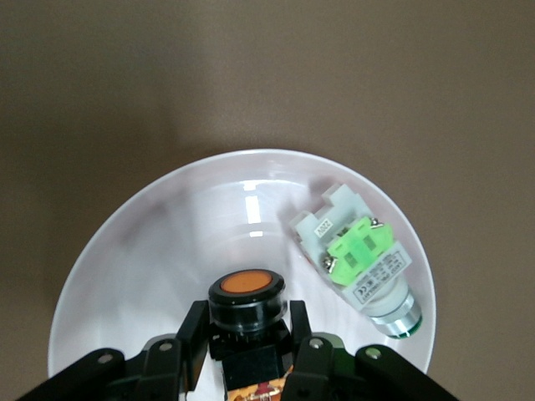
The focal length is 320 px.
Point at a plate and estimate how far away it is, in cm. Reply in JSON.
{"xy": [211, 220], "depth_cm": 15.5}
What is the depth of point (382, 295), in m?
0.15
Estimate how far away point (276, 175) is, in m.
0.16
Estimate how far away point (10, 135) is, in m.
0.14
